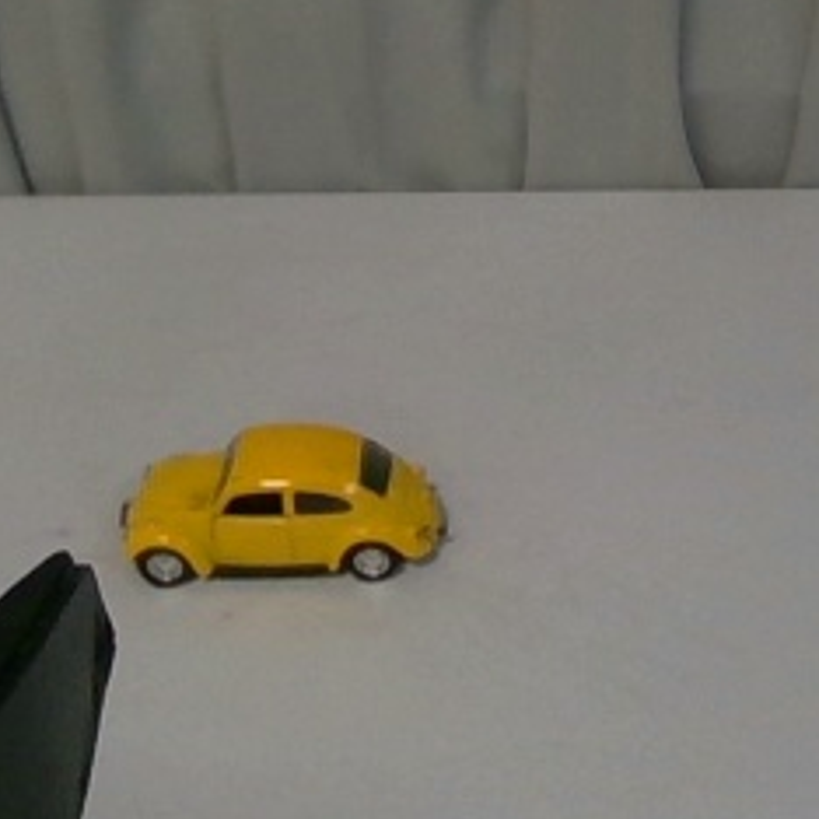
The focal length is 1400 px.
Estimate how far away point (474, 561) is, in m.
0.48
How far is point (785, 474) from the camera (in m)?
0.51
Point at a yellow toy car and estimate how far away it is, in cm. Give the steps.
Pixel: (299, 498)
Opposite edges: (123, 509), (438, 498)
Size in pixels = √((438 − 123)² + (509 − 498)²) = 315 px
True size ≈ 10.3 cm
Depth = focal length × true size ÷ size in pixels = 1400 × 10.3 ÷ 315 = 45.8 cm
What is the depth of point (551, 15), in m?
0.62
